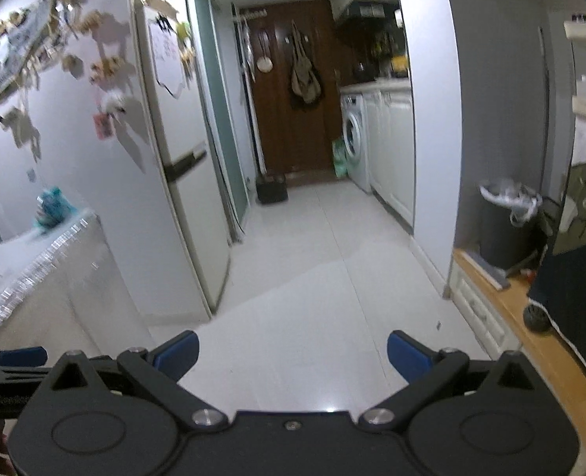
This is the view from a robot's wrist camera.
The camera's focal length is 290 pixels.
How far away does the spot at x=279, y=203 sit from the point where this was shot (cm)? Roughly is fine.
approximately 252 cm
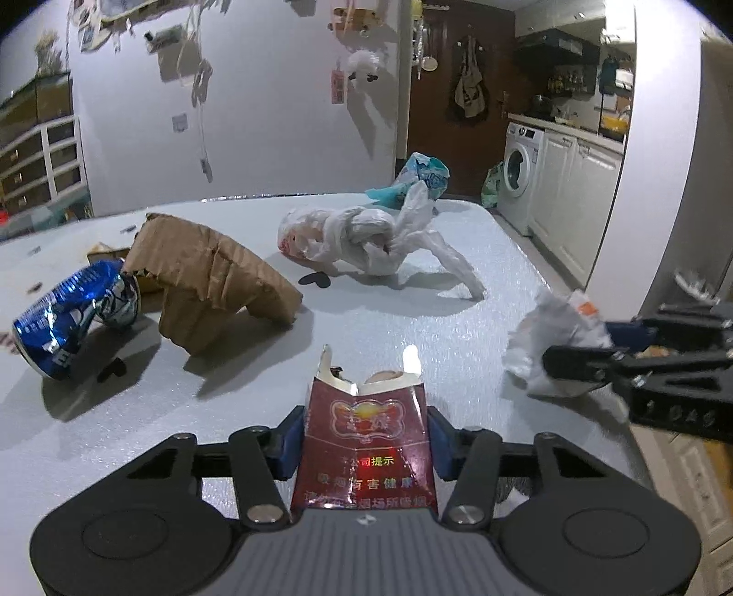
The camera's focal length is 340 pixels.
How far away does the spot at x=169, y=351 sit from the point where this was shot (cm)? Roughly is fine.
approximately 21 cm
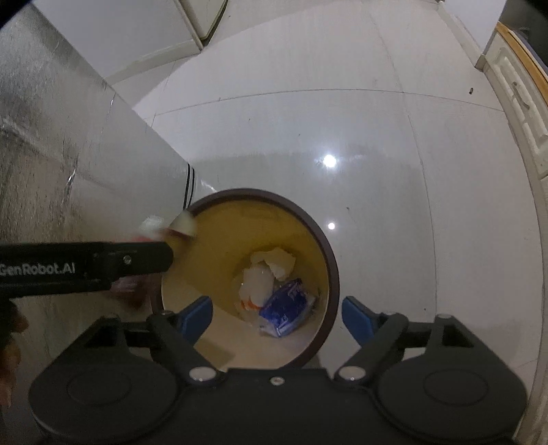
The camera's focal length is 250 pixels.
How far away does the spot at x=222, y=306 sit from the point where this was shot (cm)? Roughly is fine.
approximately 51 cm
